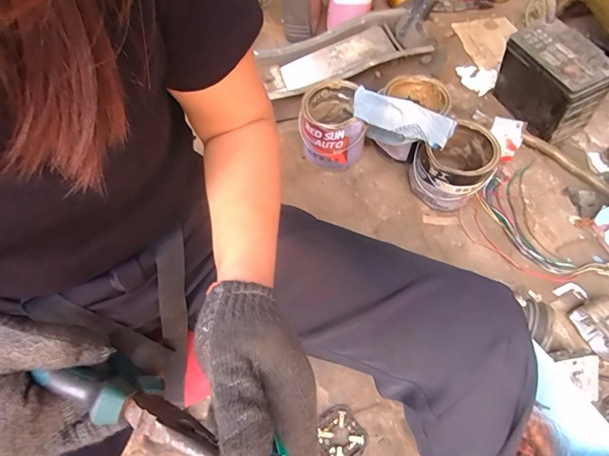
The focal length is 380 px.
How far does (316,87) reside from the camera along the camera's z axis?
95.1cm

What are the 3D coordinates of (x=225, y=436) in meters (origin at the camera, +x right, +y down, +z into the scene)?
(-0.038, 0.101, 0.184)

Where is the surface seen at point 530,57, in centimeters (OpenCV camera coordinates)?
(55.4, -42.0, 93.8)

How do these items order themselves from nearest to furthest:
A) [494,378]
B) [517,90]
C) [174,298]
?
1. [494,378]
2. [174,298]
3. [517,90]

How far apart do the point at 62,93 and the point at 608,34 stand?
53.90 inches

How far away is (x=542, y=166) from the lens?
989 mm

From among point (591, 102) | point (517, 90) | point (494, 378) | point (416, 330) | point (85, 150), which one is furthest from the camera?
point (517, 90)

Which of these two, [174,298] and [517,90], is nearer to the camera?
[174,298]

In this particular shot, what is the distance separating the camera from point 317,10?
1255mm

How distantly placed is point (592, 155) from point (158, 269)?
1135 millimetres

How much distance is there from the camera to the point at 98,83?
0.18m

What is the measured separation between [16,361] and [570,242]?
1016 mm

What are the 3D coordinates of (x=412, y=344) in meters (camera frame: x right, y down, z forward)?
(0.109, 0.117, 0.384)

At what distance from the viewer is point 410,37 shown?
1.04 meters

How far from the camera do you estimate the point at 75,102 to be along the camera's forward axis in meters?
0.18

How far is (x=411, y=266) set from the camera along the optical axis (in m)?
0.42

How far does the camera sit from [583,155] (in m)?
1.00

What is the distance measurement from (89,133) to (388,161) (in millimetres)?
882

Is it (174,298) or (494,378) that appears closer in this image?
(494,378)

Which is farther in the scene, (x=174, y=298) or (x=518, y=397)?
(x=174, y=298)

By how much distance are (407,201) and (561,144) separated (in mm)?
480

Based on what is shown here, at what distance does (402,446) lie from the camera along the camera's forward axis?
66.9 centimetres

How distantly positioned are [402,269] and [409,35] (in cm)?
86.2
